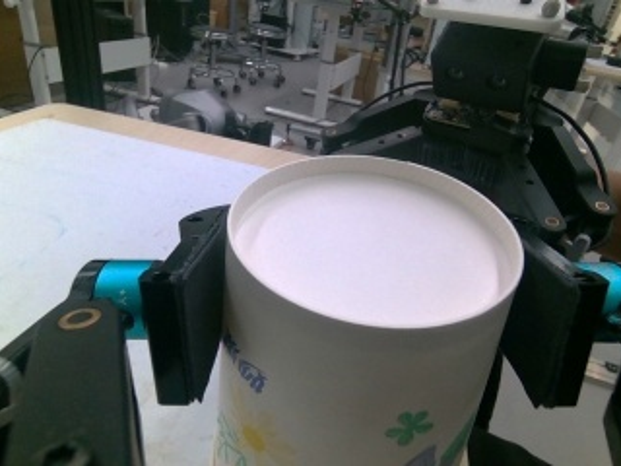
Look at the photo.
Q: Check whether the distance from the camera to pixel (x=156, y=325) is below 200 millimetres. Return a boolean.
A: true
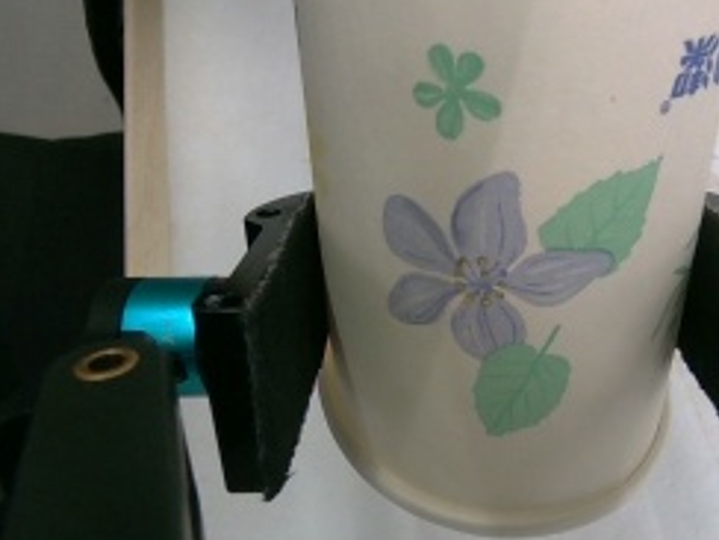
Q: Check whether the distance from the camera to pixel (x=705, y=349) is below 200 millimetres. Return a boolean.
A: true
